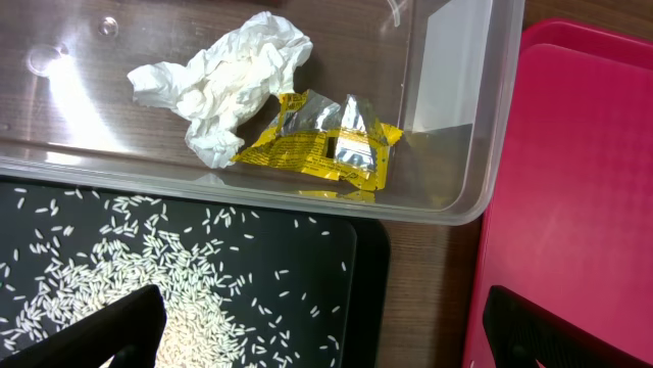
forward distance from the gripper tips along the gripper's axis to the red tray at pixel <565, 250> ... 15.5 cm
end effector lateral offset to the red tray at pixel <565, 250> ... right: 20.3 cm
